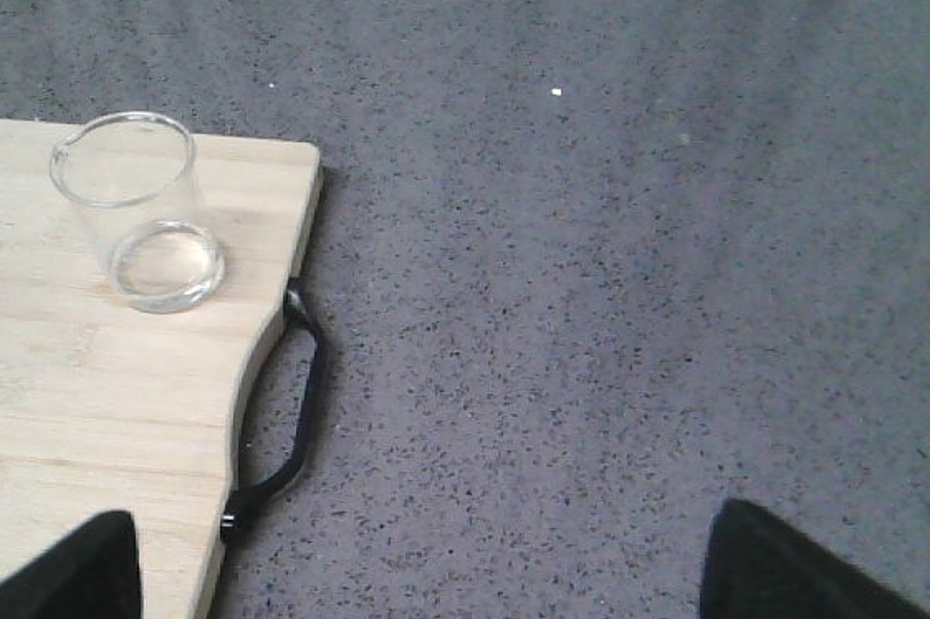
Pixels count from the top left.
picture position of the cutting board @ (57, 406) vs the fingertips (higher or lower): higher
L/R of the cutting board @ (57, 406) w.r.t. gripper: left
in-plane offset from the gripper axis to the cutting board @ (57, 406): left by 13.2 cm, down by 5.2 cm
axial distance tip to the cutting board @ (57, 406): 16.8 cm
